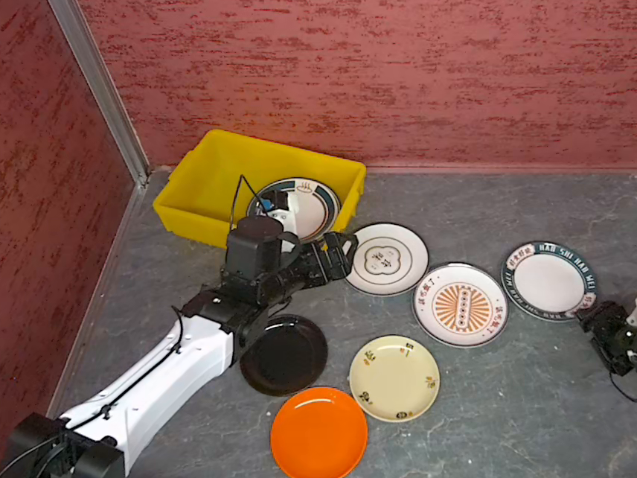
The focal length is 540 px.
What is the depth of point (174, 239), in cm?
112.0
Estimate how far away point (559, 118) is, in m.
1.174
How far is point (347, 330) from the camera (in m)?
0.982
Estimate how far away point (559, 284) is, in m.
1.073
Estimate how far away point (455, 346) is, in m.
0.961
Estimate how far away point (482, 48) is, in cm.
103.5
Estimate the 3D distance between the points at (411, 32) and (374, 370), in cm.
62.0
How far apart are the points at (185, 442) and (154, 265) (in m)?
0.376
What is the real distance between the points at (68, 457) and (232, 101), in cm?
81.9
